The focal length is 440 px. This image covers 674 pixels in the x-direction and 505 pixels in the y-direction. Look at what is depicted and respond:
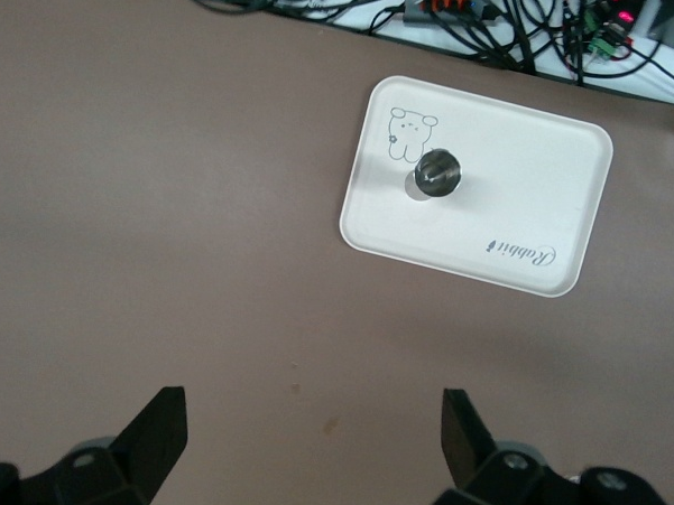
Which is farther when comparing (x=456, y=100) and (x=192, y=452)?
(x=192, y=452)

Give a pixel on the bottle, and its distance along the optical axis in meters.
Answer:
(436, 171), 0.430 meters

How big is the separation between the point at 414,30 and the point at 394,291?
0.332 m

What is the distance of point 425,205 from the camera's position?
54.8 cm

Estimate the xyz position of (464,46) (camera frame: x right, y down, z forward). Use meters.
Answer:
(0.161, -0.260, 0.543)

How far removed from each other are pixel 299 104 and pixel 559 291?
405 mm

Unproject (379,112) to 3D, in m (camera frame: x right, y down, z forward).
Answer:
(0.053, -0.175, 0.542)

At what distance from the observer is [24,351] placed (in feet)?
1.883

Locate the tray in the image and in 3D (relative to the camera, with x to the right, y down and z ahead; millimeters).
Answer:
(517, 179), at (227, -92, 542)

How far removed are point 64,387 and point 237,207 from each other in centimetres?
33.5

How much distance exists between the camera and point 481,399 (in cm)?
56.3

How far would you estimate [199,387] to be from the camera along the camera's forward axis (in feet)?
1.877

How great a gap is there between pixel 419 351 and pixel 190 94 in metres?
0.440

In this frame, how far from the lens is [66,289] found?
0.567 meters

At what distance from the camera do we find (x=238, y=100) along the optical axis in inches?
21.52

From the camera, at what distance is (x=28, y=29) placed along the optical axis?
1.799ft

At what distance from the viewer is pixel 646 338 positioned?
0.551 meters
